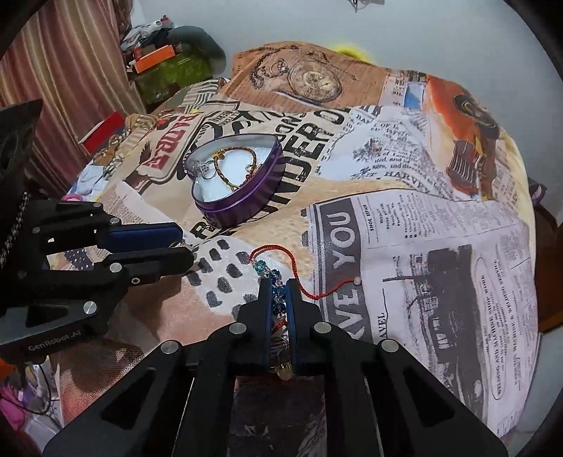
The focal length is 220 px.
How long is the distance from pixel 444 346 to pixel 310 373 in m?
0.108

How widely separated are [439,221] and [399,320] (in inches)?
3.64

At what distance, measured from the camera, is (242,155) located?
0.691 feet

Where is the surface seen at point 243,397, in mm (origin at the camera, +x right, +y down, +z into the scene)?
(-16, 84, 86)

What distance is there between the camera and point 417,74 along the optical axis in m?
0.419

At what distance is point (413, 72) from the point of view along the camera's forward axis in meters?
0.430

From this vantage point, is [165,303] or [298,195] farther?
[298,195]

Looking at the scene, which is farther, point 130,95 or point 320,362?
point 130,95

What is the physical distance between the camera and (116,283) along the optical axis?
3.28 inches

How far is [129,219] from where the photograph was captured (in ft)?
0.678

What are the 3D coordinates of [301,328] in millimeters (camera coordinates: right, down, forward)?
(11, 38, 79)

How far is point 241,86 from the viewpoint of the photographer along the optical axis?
0.420m

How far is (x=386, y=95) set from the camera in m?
0.419

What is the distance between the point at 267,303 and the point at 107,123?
50.67 inches

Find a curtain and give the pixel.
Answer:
(70, 70)

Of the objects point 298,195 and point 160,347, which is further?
point 298,195

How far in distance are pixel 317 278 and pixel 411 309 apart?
66 mm

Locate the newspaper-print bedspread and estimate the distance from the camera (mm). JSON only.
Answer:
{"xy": [422, 246], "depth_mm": 132}

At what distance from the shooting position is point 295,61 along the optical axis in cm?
40.5
